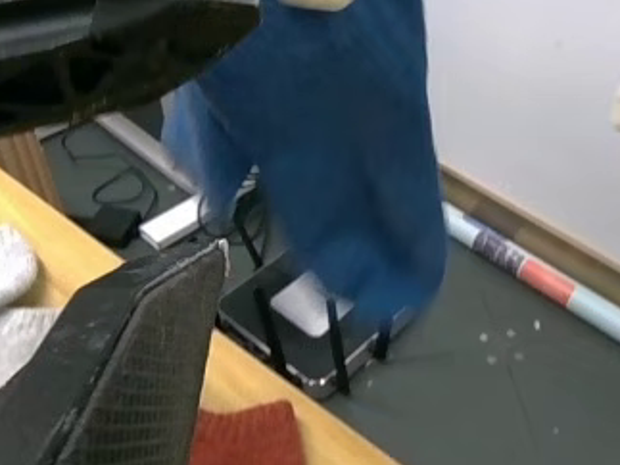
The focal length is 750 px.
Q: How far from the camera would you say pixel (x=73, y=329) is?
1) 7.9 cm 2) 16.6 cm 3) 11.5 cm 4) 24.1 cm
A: 1
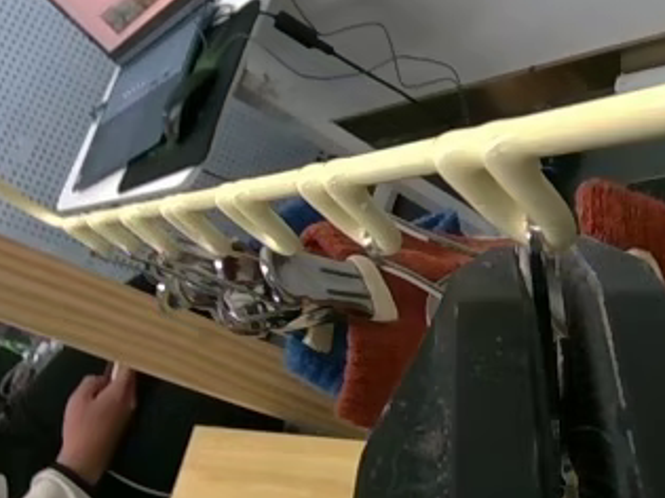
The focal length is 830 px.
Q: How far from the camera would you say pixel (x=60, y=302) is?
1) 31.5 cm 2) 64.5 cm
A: 2
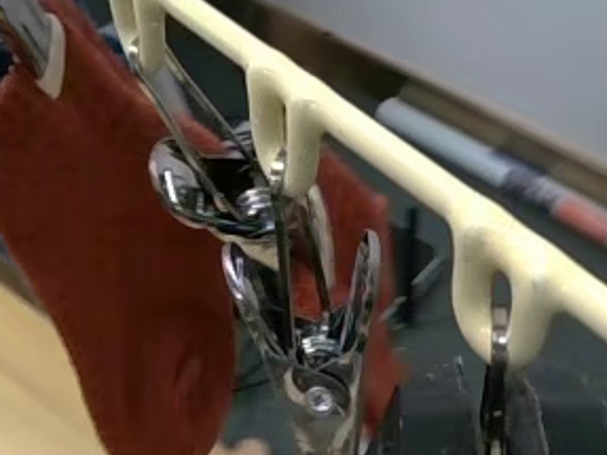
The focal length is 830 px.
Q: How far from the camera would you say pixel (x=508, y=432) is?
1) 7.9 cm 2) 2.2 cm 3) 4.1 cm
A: 1
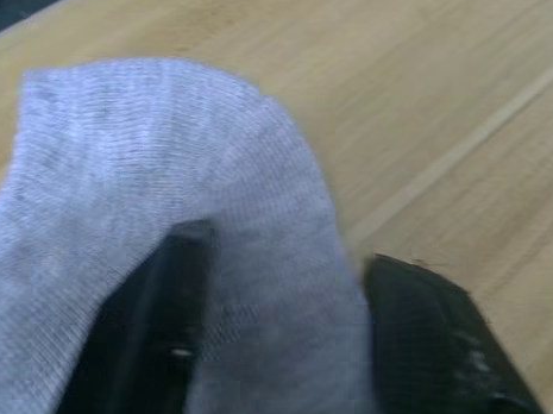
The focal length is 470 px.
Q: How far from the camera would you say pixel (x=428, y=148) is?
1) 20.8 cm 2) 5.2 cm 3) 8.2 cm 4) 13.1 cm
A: 4
